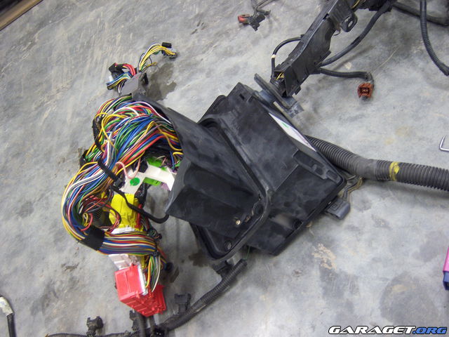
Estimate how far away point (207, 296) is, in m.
0.699
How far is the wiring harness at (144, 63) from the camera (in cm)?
90.6
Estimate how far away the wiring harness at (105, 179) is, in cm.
74.2
